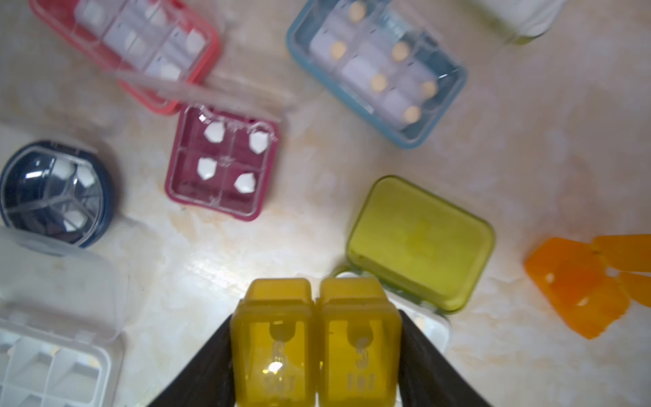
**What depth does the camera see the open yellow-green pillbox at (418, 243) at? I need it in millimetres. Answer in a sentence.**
That's 176 mm.

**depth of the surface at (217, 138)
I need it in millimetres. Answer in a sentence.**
That's 161 mm.

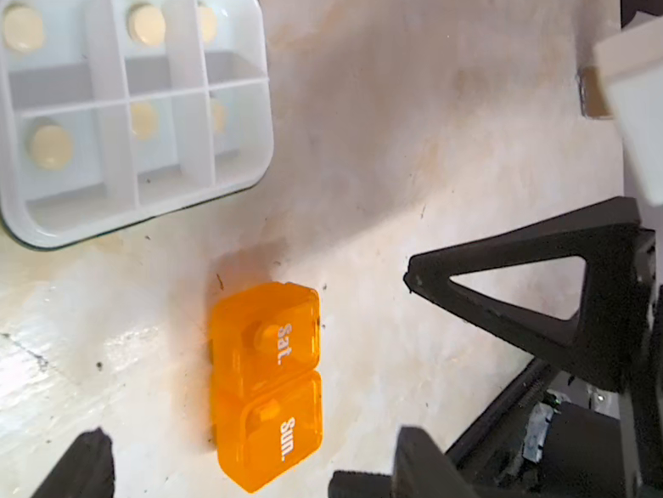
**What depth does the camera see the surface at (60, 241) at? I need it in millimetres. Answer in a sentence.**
That's 144 mm.

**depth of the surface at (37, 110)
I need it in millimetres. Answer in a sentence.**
That's 136 mm.

